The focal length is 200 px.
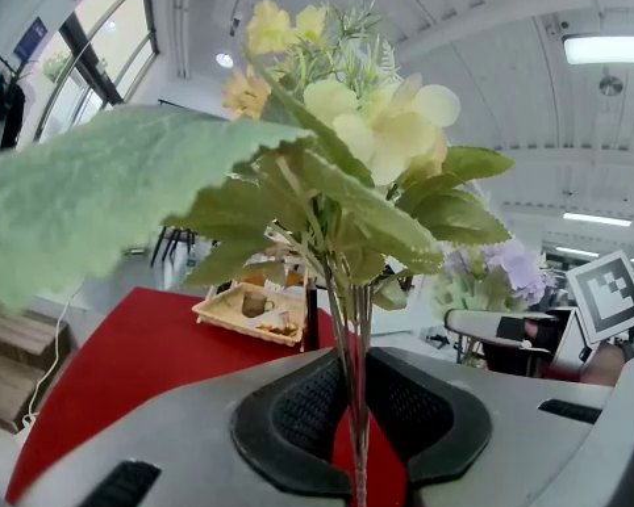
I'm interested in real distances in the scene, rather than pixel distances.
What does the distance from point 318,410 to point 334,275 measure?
62mm

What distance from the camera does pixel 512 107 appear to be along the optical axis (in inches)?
45.05

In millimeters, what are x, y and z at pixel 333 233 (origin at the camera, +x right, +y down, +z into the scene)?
(7, -9, 89)

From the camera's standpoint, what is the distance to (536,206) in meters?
2.274

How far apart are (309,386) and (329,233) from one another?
66 mm

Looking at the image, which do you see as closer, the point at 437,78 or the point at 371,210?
the point at 371,210

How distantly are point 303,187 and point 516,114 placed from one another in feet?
9.082

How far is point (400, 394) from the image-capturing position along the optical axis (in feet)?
0.219

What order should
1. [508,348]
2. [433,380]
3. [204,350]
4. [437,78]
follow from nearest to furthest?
1. [433,380]
2. [508,348]
3. [204,350]
4. [437,78]

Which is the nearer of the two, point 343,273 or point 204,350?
point 343,273

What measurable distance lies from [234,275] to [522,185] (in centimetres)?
402.0

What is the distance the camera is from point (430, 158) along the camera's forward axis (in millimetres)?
79

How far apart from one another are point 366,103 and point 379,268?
81 millimetres

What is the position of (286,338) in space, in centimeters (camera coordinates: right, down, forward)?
(-5.9, 15.5, 35.3)

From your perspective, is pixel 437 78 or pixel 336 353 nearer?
pixel 336 353

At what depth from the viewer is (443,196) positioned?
8.4 cm

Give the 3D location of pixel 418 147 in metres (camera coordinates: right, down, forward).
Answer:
(0.045, -0.049, 0.076)

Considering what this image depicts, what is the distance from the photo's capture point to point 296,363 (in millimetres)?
84

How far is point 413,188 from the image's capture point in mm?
86

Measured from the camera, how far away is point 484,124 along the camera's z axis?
1580mm

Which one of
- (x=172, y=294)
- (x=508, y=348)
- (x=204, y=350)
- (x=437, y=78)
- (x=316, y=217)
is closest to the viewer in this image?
(x=316, y=217)

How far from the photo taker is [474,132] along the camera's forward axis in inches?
70.34

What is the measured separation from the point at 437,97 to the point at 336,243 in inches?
3.56
